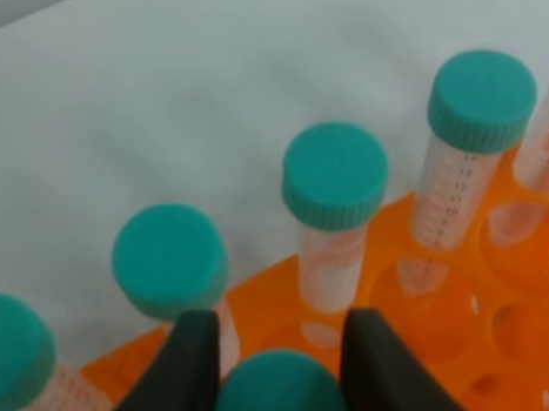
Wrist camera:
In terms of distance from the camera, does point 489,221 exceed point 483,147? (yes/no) yes
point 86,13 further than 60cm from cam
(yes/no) no
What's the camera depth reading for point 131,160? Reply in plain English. The distance between the lens and point 131,160 is 26.3cm.
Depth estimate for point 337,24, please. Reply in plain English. Measured from the camera, point 337,24 is 29.9cm away.
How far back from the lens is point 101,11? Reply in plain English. From the lens, point 101,11 is about 30.7cm away.
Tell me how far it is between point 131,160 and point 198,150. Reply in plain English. The real-world distance between point 131,160 and point 198,150 is approximately 2.5cm.
